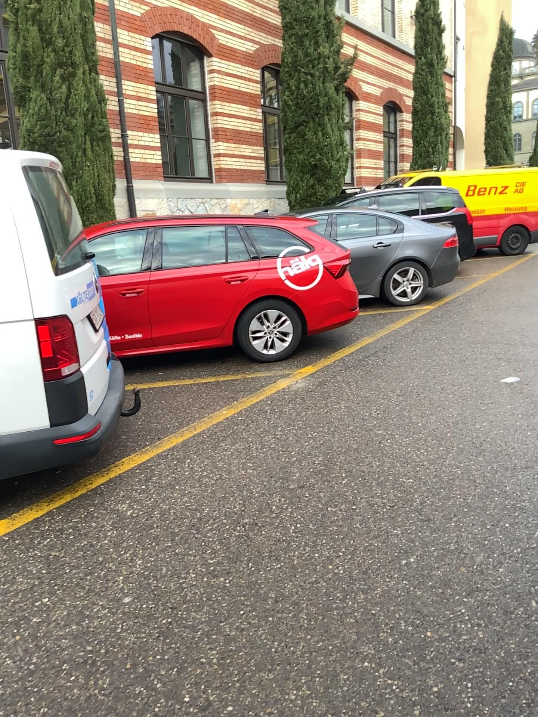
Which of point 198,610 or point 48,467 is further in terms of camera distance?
point 48,467

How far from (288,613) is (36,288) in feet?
6.18

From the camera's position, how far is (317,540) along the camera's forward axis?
2.76 m

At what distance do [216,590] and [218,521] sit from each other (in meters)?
0.56

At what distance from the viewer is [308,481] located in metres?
3.34

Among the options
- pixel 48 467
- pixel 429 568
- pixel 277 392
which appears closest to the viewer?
pixel 429 568

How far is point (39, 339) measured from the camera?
2920 millimetres

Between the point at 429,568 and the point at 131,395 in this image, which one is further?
the point at 131,395

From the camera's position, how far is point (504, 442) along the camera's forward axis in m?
3.69

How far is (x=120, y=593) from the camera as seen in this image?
247 centimetres

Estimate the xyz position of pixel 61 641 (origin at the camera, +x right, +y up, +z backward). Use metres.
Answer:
(-0.77, -1.08, -2.21)

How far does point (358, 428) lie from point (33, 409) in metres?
2.12

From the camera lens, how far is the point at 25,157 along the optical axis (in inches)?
116

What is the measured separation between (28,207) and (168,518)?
5.57ft

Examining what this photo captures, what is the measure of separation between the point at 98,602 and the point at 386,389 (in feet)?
9.96

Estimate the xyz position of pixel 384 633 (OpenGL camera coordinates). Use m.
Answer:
(0.42, -1.02, -2.16)

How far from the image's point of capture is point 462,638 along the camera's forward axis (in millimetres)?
2107

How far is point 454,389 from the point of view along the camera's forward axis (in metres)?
4.73

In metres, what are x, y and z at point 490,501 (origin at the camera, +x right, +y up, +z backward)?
(1.13, -0.76, -3.01)

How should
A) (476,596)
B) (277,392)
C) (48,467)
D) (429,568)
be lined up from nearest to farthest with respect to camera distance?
1. (476,596)
2. (429,568)
3. (48,467)
4. (277,392)

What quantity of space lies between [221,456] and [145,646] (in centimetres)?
164

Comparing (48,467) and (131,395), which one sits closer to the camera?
(48,467)

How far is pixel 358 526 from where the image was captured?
285 cm
